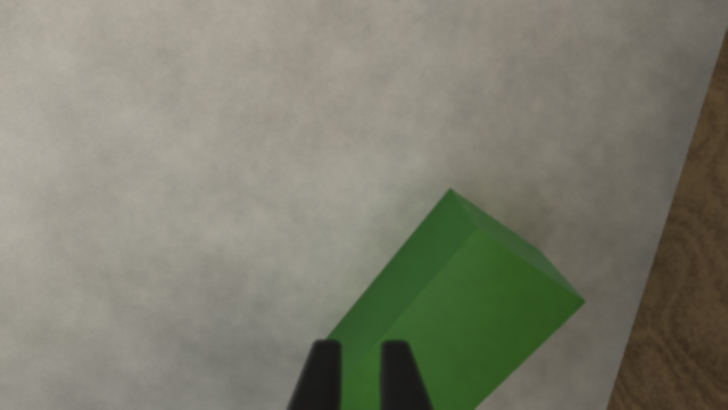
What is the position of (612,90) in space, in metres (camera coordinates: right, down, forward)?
(0.086, -0.040, 0.151)

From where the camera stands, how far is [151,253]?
0.165 m

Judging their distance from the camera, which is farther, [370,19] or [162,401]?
[162,401]

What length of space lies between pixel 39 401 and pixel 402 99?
20.1 cm

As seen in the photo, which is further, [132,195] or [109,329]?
[109,329]

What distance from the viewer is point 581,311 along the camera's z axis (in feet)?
0.617

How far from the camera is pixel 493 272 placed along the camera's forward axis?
137mm

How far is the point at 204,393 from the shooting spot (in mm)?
193

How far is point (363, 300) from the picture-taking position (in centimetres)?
17.4

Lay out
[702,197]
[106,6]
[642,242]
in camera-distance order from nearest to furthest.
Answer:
[106,6]
[702,197]
[642,242]

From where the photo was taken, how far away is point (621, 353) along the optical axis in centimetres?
19.9

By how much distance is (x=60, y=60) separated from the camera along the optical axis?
137 millimetres

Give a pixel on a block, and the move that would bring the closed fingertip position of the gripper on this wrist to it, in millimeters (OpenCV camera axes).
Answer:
(454,309), offset (30, 0, 49)

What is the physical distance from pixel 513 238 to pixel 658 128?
0.066 meters

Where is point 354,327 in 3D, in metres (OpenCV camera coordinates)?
(-0.004, 0.047, 0.167)

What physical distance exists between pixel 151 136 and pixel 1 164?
0.172 ft

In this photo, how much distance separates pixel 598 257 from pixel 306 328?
124 millimetres

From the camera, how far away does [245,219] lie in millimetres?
162
